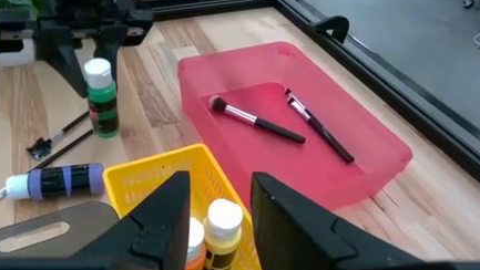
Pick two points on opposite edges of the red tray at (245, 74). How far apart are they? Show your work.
Actual span ≈ 27.4 cm
Opposite edges: (195, 57), (357, 202)
Span in pixels = √((357 - 195)² + (202 - 57)²) = 217 px
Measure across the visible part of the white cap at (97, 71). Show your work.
Actual span ≈ 3.3 cm
Opposite edges: (95, 58), (100, 87)
Span in pixels = √((100 - 95)² + (87 - 58)²) = 29 px
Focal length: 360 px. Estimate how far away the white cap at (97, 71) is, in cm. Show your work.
Depth = focal length · actual span / span in pixels = 360 · 3.3 / 29 = 41.0 cm
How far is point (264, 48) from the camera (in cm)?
54.0
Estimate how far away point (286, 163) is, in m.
0.457
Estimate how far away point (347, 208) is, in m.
0.409
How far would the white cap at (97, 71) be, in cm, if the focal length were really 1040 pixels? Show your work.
Depth = focal length · actual span / span in pixels = 1040 · 3.3 / 29 = 118.3 cm
